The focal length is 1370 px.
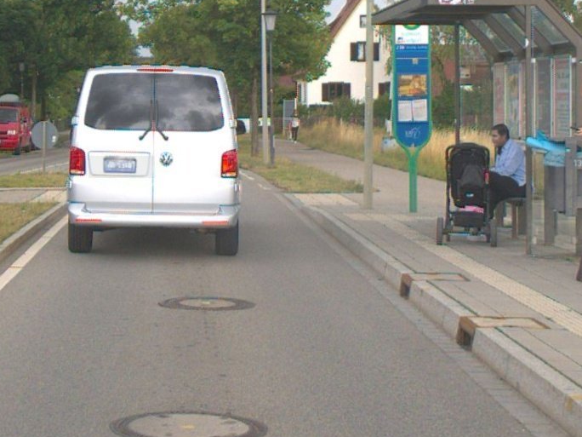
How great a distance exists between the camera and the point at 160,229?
13.9m

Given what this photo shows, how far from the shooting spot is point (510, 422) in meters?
7.12

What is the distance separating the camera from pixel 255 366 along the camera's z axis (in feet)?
28.0

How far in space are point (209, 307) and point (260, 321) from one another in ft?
2.63

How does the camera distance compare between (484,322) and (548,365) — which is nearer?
(548,365)

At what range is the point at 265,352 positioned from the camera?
29.5 ft

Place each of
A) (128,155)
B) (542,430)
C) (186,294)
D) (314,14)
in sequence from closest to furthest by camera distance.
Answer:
(542,430)
(186,294)
(128,155)
(314,14)

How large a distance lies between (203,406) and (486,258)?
660 centimetres

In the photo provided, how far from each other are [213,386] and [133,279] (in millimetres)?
5006

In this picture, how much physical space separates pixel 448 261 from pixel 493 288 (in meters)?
1.98

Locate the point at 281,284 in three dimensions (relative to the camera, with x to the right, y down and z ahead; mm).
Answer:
(-92, 562, 12624)

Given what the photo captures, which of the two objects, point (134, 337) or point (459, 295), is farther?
point (459, 295)

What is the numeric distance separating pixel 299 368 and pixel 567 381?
5.80ft

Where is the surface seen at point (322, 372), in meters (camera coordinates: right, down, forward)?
(0.18, 0.87, 8.36)

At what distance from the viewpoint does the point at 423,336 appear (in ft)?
32.5

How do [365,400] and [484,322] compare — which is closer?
[365,400]

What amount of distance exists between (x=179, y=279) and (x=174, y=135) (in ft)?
5.80

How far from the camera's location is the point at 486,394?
7825 millimetres

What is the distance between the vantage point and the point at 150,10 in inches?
2223

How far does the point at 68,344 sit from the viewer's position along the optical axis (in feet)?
29.7

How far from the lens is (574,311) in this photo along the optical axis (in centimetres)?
1009

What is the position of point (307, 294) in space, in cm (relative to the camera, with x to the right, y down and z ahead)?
(14, 61, 1196)

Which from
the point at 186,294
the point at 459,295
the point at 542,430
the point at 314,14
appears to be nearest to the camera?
the point at 542,430
